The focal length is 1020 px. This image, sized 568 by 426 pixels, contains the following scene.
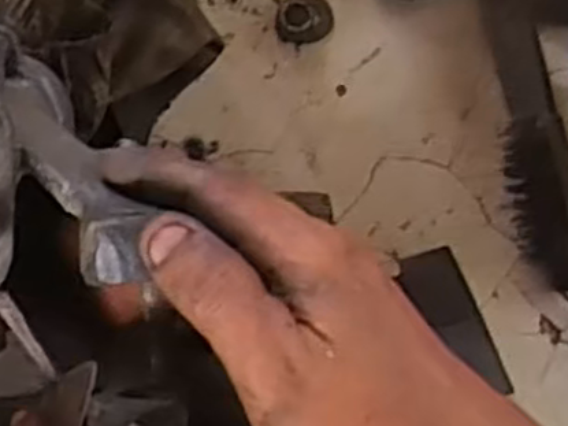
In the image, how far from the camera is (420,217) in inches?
27.35

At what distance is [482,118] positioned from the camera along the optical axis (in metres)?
0.70

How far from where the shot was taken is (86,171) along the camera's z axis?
1.213 ft

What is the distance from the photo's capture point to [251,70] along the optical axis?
0.69 metres

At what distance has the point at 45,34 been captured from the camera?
1.954 feet

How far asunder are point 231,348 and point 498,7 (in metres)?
0.47

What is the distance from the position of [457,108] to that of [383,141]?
56 millimetres

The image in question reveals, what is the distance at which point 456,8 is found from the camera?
0.71 m

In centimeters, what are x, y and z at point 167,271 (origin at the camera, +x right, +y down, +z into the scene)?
(-3.6, 1.8, 31.3)

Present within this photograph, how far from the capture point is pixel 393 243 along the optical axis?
69.4cm

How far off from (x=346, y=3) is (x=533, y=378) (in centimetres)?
28.1

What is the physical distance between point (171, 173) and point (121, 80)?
300 millimetres

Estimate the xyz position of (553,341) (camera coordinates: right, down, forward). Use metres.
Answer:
(0.176, 0.083, 0.698)

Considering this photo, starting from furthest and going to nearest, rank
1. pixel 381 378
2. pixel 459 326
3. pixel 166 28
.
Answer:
pixel 459 326 → pixel 166 28 → pixel 381 378

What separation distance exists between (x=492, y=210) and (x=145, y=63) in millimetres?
251

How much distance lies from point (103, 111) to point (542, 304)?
12.51 inches

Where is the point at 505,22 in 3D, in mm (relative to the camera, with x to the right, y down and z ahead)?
(153, -132, 707)

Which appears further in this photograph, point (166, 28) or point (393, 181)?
point (393, 181)

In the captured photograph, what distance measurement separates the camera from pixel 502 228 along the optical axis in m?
0.69

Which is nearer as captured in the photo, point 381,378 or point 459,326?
point 381,378

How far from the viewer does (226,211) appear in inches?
13.10

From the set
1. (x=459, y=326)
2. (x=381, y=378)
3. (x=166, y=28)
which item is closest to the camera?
(x=381, y=378)
